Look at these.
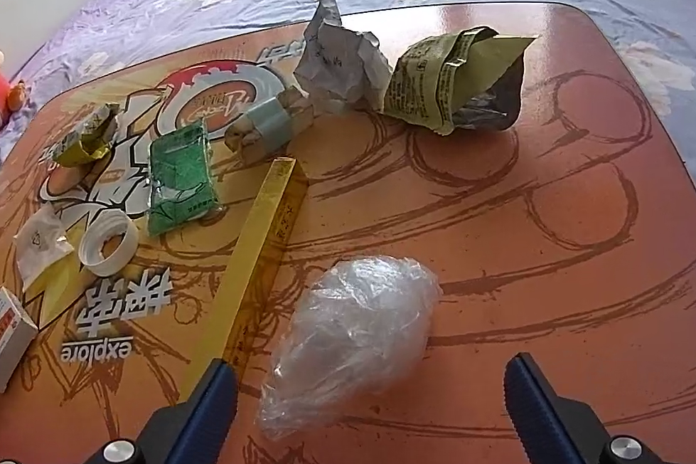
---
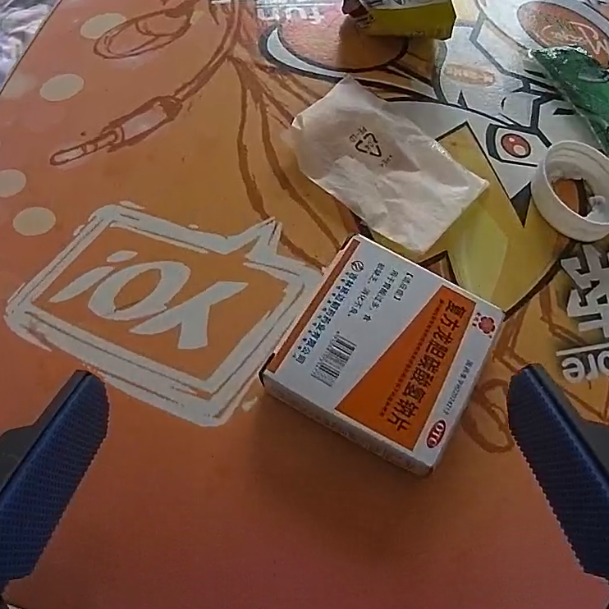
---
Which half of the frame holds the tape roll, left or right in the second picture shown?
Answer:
right
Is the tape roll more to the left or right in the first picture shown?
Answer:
left
